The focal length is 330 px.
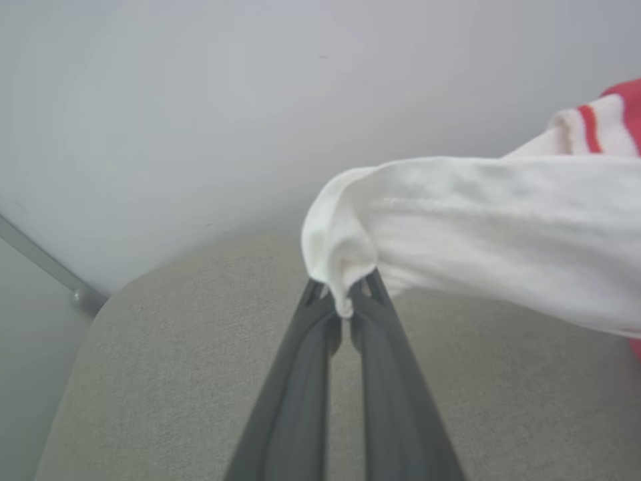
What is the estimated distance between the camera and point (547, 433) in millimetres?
219

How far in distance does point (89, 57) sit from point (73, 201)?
0.239 metres

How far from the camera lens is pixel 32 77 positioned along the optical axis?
16.74 inches

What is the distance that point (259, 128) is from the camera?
0.504 metres

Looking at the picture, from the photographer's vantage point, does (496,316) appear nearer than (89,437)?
Yes

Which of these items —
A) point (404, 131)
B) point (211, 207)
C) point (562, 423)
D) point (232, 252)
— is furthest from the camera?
point (211, 207)

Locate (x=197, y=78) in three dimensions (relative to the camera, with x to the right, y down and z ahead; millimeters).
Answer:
(-164, -216, 449)

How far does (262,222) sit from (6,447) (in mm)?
471

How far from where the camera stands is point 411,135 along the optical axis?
0.535 m

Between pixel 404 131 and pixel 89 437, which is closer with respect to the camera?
pixel 89 437

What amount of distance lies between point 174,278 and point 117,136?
22.1cm

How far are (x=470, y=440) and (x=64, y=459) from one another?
36.2 cm

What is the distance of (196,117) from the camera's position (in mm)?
484

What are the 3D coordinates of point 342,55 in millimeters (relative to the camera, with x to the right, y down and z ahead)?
(29, -255, 444)

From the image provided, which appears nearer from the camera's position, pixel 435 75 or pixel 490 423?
pixel 490 423

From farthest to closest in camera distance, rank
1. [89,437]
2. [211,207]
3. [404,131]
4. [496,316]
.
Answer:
[211,207] → [404,131] → [89,437] → [496,316]

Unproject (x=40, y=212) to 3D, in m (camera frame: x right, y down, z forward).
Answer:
(-0.447, -0.045, 0.563)

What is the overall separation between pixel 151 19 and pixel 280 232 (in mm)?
300

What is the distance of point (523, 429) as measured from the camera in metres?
0.225

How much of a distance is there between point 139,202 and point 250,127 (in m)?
0.229

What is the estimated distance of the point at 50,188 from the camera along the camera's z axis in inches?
21.07

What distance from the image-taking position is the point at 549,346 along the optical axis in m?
0.255

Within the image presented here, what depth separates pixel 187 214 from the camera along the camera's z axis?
1.958 ft
